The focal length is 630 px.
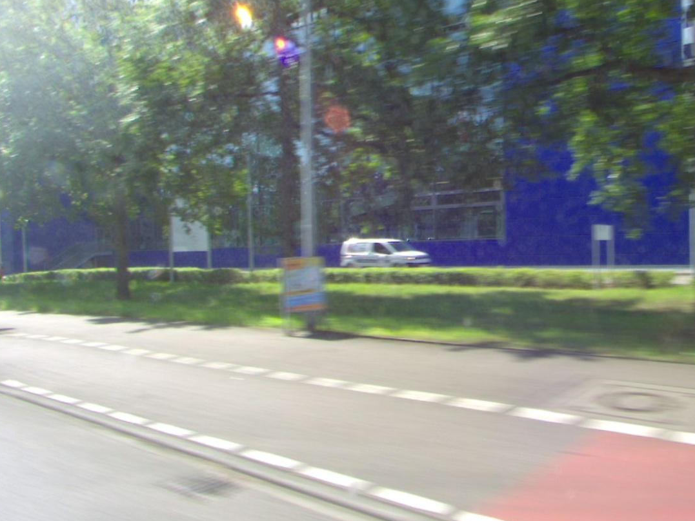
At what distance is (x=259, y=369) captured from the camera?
8.36 m

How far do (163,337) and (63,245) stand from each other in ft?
183

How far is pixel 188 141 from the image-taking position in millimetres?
17571

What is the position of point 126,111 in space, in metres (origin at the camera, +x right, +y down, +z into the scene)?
(-5.34, -3.54, 16.69)

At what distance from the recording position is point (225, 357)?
937 centimetres

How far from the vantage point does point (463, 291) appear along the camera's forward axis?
2009 centimetres

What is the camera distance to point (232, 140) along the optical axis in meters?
18.8

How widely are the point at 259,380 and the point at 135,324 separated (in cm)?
673

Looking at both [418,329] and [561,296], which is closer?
[418,329]

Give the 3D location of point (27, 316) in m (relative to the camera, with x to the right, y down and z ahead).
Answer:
(-7.54, 1.31, 16.58)

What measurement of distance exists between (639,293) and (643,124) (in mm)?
4789

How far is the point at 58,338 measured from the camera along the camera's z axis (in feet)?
39.8

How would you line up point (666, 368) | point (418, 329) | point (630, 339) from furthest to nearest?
point (418, 329) > point (630, 339) > point (666, 368)

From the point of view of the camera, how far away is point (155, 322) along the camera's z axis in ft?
45.9

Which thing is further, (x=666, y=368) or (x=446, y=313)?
(x=446, y=313)

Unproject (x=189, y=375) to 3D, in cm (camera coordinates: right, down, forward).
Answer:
(-193, 138, 832)

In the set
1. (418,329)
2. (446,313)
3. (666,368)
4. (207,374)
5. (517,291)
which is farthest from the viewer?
(517,291)

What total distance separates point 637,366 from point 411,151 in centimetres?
1080

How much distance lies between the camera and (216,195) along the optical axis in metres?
25.4

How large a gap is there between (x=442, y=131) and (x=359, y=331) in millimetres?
4725

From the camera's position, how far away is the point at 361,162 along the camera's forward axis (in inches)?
832

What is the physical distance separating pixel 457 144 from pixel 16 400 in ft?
27.8
